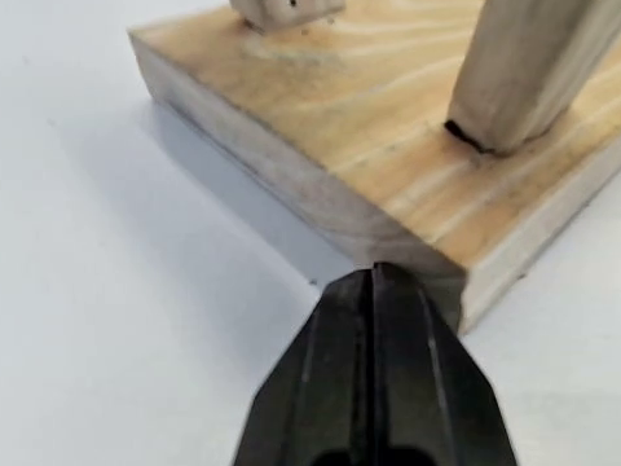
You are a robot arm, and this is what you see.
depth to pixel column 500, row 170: 93 mm
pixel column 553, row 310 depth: 101 mm
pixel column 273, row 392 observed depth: 62 mm
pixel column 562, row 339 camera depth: 95 mm
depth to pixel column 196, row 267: 118 mm
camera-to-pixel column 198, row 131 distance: 164 mm
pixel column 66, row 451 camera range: 89 mm
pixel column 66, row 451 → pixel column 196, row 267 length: 52 mm
